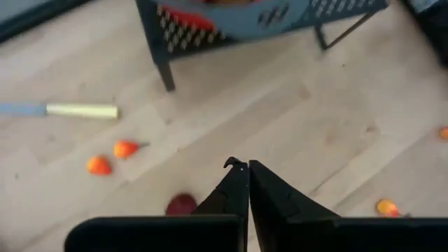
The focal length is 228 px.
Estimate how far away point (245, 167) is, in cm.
9.5
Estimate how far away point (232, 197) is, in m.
0.068
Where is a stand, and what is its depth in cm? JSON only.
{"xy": [162, 52], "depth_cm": 25.4}
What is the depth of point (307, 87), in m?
0.418
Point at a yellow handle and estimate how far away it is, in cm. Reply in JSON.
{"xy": [83, 111], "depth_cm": 36.1}
